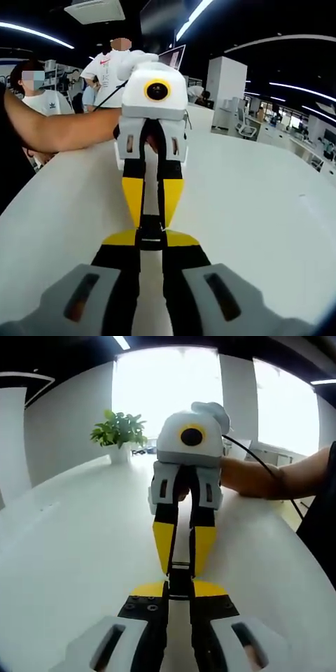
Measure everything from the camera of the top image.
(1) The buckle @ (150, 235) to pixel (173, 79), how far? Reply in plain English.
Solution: It comes to 148 mm.
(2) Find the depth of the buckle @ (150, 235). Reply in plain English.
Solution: Somewhere near 117 mm.
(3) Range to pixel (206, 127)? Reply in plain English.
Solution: That's 2030 mm.
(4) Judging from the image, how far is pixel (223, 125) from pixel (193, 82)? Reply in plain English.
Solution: Close to 2081 mm.
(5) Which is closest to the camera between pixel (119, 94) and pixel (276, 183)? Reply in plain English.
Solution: Should be pixel (276, 183).
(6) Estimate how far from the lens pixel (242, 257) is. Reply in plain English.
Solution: The camera is 129 mm from pixel (242, 257).
